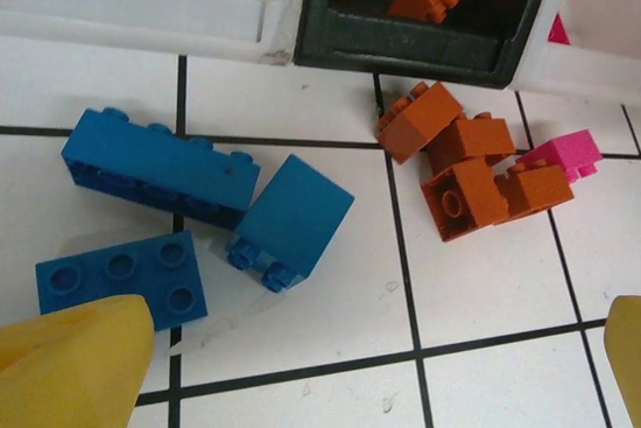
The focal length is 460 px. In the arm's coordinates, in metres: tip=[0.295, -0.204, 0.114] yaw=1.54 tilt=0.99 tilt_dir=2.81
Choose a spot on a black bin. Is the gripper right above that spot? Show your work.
Black bin: at (409, 61)
Where the gripper would land: (263, 348)
Gap right in the image ≈ 0.050 m
Gap up in the image ≈ 0.130 m
Image right, in the arm's axes = (cos(yaw), sin(yaw)) = (cos(1.54), sin(1.54)) = (0.031, 1.000)
Image up, in the arm's axes = (-sin(yaw), cos(yaw)) = (-1.000, 0.031)
Move = gap right * image right + gap up * image up = 0.050 * (0.031, 1.000) + 0.130 * (-1.000, 0.031) = (-0.128, 0.054) m
Goal = tip + move = (0.295, -0.204) + (-0.128, 0.054) = (0.167, -0.150) m
Length of the move = sqrt((-0.128)^2 + 0.054^2) = 0.139 m
Lined up (within 0.02 m)? 0.139 >= 0.02, so no
